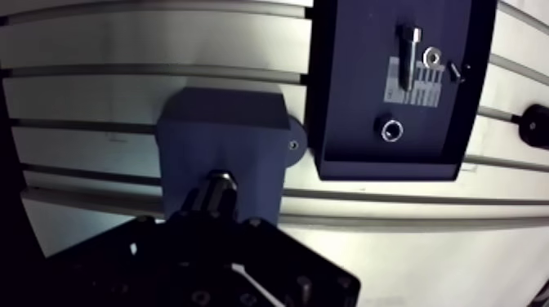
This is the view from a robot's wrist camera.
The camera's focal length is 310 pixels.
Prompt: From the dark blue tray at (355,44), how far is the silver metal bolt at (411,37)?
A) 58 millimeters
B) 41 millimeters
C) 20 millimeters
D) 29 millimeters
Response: B

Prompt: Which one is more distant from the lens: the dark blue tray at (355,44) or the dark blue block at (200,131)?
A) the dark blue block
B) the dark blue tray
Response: B

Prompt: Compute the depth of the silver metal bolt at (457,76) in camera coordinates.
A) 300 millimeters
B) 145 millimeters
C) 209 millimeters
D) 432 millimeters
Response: C

